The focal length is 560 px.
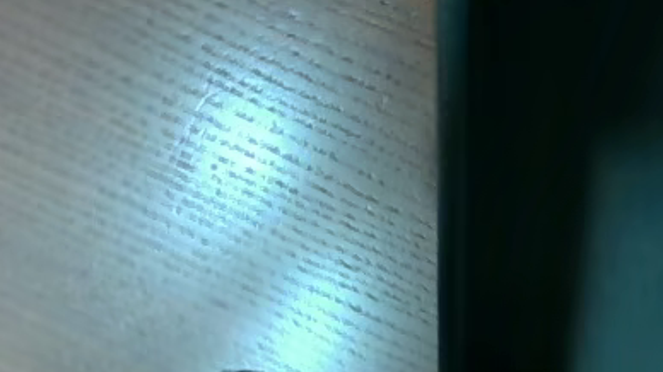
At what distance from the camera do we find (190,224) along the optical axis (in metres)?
0.152

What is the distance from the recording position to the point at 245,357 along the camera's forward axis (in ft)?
0.546

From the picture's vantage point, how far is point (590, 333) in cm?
13.2

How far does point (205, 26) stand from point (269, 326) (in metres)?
0.083

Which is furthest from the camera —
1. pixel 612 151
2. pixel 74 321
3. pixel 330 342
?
pixel 74 321

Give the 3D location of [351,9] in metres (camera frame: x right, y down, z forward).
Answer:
(0.004, -0.038, 0.121)

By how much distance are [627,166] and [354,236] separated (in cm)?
6.6

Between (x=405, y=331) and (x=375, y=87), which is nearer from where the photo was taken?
(x=375, y=87)

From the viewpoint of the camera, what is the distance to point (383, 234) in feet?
0.459

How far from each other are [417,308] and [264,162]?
0.182 ft

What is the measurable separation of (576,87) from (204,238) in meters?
0.101

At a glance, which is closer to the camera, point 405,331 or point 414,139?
point 414,139

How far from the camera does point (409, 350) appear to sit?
15.2 centimetres

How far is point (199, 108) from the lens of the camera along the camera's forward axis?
13.8 centimetres

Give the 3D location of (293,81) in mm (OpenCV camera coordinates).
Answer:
(-9, -24, 130)

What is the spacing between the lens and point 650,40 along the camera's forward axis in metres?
0.106

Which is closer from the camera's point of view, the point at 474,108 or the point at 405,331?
the point at 474,108

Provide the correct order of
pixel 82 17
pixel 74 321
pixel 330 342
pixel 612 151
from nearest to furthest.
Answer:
1. pixel 612 151
2. pixel 82 17
3. pixel 330 342
4. pixel 74 321

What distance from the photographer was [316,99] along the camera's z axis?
0.130 m

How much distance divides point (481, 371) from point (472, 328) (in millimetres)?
13

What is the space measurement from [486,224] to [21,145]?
4.89 inches

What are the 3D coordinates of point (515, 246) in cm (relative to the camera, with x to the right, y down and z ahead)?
(4.4, 1.4, 12.8)

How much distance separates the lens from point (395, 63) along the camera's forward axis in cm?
12.3
